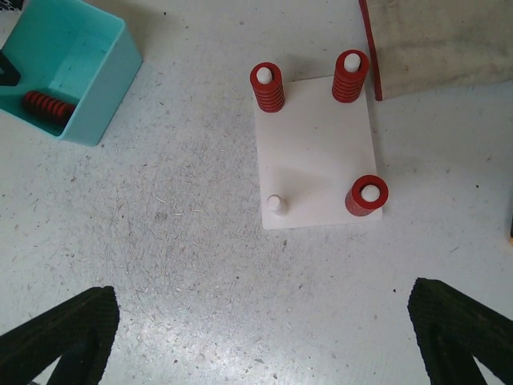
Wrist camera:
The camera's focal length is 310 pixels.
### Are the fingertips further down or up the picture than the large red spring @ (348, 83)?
In the picture, the fingertips appear further down.

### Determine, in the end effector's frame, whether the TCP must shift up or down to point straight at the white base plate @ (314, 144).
For pointing at the white base plate @ (314, 144), the required vertical shift in the gripper's frame is down.

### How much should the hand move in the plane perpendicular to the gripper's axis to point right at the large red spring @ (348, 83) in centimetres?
Move the gripper 8.3 centimetres right and 3.1 centimetres up.

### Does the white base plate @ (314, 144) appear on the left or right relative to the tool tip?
Right.

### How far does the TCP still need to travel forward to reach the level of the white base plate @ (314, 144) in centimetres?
About 24.6 centimetres.

